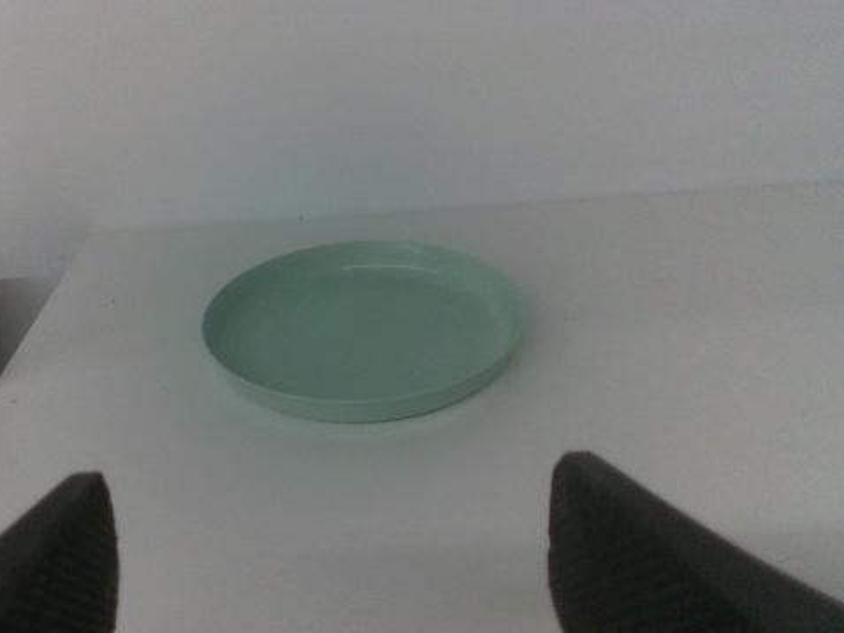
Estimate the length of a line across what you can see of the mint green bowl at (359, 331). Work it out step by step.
True span: about 18.4 cm
Edges: (203, 331), (519, 331)
Span in the image = 519 - 203 = 316 px
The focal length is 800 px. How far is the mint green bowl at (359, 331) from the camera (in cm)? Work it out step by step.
Depth = focal length * true span / span in the image = 800 * 18.4 / 316 = 46.6 cm
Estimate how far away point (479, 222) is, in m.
0.622
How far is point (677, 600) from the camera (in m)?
0.082
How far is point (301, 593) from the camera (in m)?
0.315
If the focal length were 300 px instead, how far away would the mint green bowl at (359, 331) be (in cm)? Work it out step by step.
Depth = focal length * true span / span in the image = 300 * 18.4 / 316 = 17.5 cm
